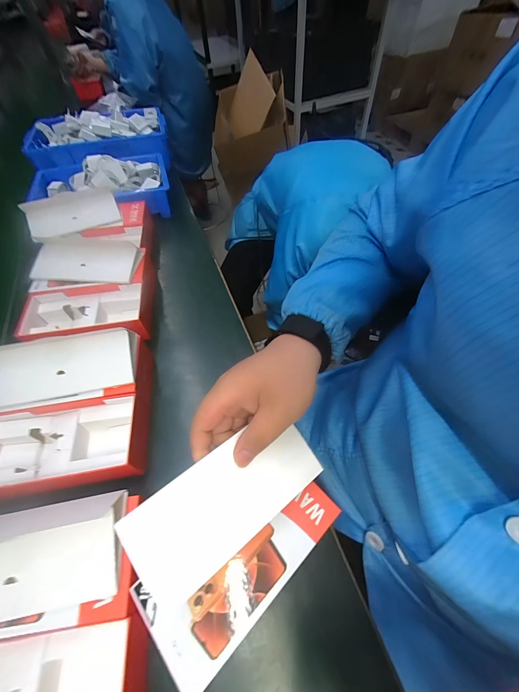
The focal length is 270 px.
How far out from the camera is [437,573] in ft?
0.619

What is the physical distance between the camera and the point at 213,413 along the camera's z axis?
0.782 feet

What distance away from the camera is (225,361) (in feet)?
1.467

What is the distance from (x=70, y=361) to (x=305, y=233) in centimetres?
47.7

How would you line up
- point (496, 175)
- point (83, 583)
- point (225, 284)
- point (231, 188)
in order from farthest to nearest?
point (231, 188) > point (225, 284) > point (83, 583) > point (496, 175)

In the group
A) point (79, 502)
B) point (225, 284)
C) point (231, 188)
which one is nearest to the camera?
point (79, 502)

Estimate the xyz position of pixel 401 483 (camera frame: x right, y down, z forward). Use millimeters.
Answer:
(135, 130, 259)

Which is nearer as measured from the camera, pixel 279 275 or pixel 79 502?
pixel 79 502

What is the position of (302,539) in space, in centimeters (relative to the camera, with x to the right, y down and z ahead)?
(4.0, 18.1, 25.4)

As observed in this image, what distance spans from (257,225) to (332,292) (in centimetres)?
72.3

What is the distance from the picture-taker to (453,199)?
0.606ft

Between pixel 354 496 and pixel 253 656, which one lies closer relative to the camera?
pixel 253 656

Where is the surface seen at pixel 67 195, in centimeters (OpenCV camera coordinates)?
(-38.5, -30.2, 54.7)

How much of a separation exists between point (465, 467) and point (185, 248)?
1.973ft

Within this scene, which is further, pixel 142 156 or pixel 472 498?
pixel 142 156

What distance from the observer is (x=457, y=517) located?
19.8cm

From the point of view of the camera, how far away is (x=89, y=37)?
1718 millimetres

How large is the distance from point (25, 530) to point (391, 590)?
369 millimetres

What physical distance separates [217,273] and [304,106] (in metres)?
2.069

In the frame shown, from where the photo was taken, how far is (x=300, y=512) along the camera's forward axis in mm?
266

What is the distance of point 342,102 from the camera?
6.846ft

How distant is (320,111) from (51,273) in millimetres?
2428

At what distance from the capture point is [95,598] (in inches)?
9.07
